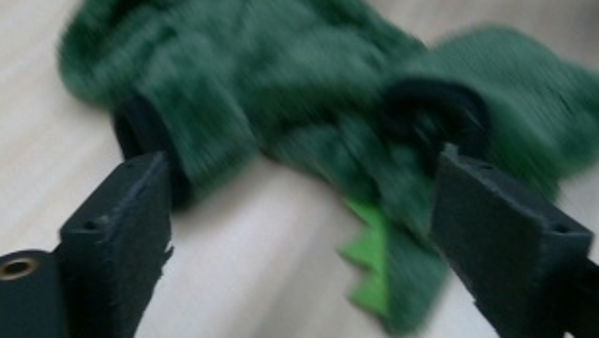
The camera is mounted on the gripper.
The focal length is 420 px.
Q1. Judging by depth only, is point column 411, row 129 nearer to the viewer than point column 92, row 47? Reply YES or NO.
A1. YES.

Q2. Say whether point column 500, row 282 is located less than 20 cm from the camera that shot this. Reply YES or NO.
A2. YES.

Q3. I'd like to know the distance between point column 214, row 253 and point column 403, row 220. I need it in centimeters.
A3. 7.5 cm.

